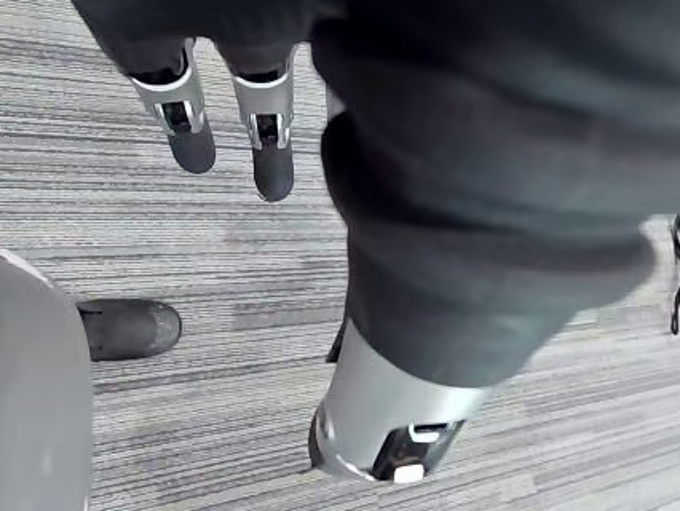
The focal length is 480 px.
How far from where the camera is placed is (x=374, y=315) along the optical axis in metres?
0.091

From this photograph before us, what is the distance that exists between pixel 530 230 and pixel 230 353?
21.95 inches

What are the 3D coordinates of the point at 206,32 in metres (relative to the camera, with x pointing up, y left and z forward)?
(0.044, 0.026, 0.096)

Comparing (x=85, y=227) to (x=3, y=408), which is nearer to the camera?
(x=3, y=408)

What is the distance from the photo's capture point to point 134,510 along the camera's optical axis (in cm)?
53.5

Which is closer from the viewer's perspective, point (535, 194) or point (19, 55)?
point (535, 194)

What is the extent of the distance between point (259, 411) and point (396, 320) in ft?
1.818

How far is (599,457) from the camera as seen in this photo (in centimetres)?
83.6

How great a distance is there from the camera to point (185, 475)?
22.03 inches

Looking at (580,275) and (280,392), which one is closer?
(580,275)

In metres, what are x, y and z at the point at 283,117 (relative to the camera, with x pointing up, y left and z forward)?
(0.045, 0.019, 0.158)

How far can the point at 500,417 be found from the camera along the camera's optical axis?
0.757 meters

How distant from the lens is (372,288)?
3.48 inches

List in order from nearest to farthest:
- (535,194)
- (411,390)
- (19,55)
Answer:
(535,194), (411,390), (19,55)

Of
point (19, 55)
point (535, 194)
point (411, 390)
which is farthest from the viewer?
point (19, 55)

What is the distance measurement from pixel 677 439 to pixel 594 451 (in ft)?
0.714

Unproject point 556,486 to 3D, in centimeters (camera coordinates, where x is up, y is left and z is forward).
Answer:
(-37.3, -34.8, 79.2)

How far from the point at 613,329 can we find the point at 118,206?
2.707ft

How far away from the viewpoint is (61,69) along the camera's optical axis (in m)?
0.532

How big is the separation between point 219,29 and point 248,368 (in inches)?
21.39

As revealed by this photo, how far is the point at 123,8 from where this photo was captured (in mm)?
86

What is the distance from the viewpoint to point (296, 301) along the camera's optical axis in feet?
2.060

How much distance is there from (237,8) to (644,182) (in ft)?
0.235
